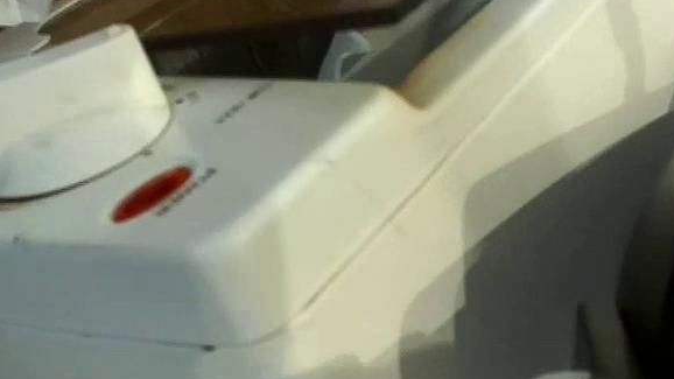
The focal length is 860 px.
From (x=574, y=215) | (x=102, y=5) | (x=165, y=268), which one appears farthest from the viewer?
(x=102, y=5)

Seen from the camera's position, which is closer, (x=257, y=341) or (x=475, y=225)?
(x=257, y=341)

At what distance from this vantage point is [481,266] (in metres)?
0.183

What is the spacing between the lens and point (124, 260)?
0.471ft

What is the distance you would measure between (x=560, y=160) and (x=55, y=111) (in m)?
0.111

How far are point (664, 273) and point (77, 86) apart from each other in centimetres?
11.6

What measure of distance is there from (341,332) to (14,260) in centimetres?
5.8

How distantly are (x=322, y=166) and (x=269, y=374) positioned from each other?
3.6 cm

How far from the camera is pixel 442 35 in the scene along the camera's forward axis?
0.194 meters

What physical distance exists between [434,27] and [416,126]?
3.9cm

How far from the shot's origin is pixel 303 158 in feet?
0.487

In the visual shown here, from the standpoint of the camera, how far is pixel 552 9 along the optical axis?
200mm

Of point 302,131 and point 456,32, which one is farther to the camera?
point 456,32

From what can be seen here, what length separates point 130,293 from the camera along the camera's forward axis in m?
0.147

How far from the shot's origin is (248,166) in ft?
0.499

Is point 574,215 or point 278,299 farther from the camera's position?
point 574,215

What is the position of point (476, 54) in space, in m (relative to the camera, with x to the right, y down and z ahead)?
(0.030, -0.029, 0.183)

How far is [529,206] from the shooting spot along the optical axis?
196 millimetres

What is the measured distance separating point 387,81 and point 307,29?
19 mm

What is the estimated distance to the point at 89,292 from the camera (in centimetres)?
15.3

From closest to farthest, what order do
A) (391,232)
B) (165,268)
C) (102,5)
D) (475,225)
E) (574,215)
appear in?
(165,268)
(391,232)
(475,225)
(574,215)
(102,5)

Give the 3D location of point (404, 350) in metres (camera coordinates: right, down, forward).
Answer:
(0.013, 0.031, 0.164)

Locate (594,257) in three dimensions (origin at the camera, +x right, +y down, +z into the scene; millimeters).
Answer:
(69, 18, 224)
